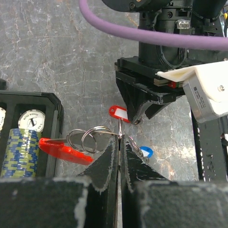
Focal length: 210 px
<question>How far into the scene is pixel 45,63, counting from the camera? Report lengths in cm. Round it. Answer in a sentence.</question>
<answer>The distance from the camera to pixel 45,63 is 38cm.</answer>
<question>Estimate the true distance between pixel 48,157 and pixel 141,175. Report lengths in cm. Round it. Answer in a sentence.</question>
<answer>The estimated distance from pixel 141,175 to pixel 48,157 is 20cm.</answer>
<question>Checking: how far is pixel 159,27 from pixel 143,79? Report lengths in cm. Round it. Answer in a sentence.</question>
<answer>Measured in 3D, the distance from pixel 159,27 to pixel 143,79 is 6cm.</answer>
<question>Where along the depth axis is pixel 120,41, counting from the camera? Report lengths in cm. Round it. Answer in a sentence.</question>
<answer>Pixel 120,41 is at a depth of 41cm.</answer>
